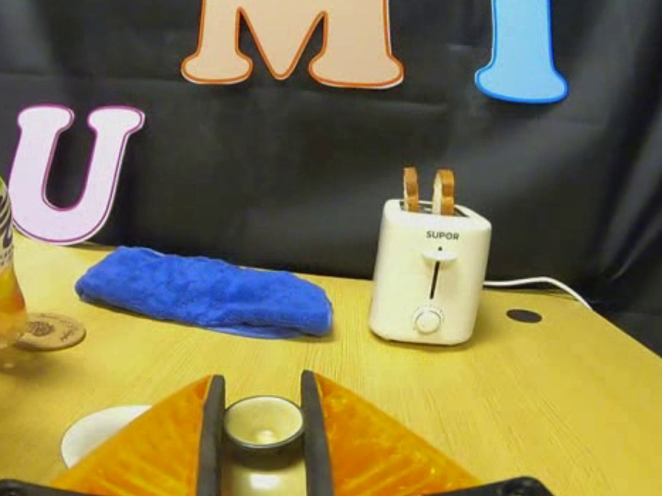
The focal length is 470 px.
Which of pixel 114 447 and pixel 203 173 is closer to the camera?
pixel 114 447

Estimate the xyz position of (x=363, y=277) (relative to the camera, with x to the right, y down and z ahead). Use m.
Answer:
(0.062, 0.062, 0.845)

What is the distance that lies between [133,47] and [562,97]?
0.817 m

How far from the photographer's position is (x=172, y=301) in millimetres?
555

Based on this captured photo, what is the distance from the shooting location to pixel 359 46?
0.710 metres

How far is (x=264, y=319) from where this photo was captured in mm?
535

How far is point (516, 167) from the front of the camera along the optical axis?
71.3 cm

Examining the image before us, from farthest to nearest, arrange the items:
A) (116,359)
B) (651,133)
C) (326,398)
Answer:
(651,133) → (116,359) → (326,398)

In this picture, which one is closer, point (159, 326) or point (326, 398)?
point (326, 398)

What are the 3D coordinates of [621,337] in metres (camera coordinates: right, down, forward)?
(0.421, 0.162, 0.546)

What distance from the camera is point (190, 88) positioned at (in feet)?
2.514

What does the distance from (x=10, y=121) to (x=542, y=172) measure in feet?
3.676

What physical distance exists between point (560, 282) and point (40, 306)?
2.705ft

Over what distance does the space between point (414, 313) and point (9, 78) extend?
3.373 feet

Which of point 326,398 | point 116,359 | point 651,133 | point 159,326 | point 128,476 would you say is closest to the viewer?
point 128,476

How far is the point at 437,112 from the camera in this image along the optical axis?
72.9cm

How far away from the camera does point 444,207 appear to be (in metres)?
0.582

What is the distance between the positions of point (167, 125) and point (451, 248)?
1.956 ft

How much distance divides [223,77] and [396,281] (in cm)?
52.7

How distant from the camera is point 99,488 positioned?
0.252 feet

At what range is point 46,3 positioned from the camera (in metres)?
0.741

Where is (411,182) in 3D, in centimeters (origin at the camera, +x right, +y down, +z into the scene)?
(11.0, -9.8, 59.4)

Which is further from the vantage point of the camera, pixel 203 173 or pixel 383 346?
pixel 203 173
